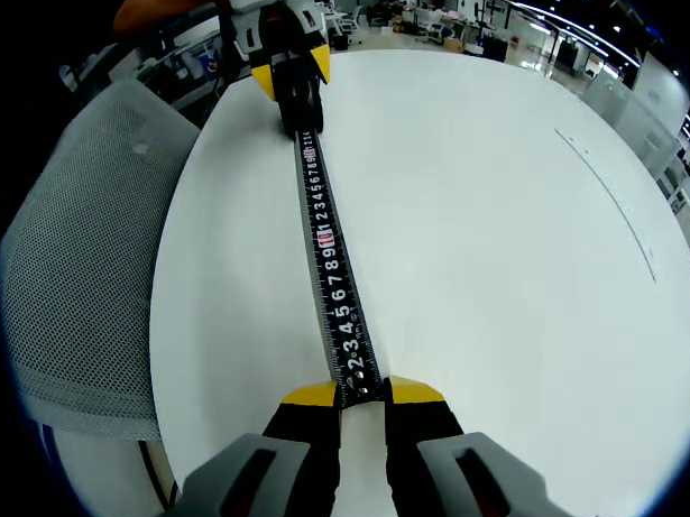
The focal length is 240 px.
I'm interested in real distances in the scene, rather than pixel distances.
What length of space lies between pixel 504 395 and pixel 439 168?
0.19 m

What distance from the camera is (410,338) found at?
134mm

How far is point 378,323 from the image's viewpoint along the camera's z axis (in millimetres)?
141

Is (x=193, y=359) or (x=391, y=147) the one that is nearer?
(x=193, y=359)

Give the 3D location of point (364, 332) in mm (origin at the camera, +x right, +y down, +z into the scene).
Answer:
(10, 41, 128)

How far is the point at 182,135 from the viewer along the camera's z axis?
285 mm

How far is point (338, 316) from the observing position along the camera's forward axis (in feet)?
0.44

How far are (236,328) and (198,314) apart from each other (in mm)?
39

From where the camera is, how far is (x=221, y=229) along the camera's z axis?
0.19 metres

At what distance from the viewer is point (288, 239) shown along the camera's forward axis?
17.6cm

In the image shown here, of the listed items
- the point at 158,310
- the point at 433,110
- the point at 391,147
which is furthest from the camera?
the point at 433,110

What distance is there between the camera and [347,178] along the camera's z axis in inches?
7.87

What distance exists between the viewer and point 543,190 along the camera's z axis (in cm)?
18.1

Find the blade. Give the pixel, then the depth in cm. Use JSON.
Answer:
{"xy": [328, 275], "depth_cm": 14.6}

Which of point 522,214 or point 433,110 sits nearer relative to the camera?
point 522,214

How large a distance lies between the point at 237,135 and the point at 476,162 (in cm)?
29.6

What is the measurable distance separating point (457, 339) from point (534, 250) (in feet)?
0.35

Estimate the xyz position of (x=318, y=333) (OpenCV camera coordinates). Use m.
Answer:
(-0.017, 0.046, 0.142)
